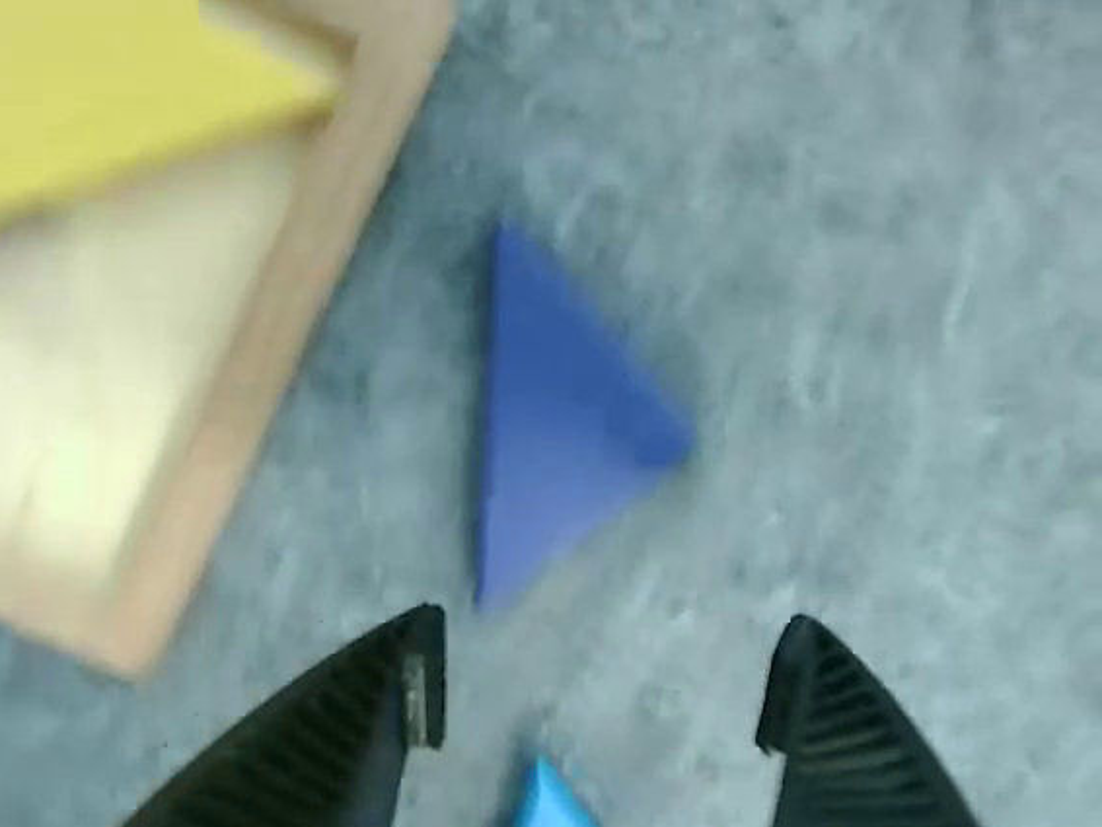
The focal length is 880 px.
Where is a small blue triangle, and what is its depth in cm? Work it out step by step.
Pixel: (585, 432)
Edge pixels: (487, 414), (685, 425)
Size in pixels = sqrt((685 - 487)**2 + (425 - 414)**2) = 198 px
True size ~ 3.1 cm
Depth = focal length * true size / size in pixels = 880 * 3.1 / 198 = 13.8 cm
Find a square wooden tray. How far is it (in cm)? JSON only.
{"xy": [117, 627], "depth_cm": 14.9}
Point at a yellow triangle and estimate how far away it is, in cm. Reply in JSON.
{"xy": [0, 107], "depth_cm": 12.2}
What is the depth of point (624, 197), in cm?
13.5
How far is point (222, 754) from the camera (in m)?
0.091
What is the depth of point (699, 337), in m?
0.141
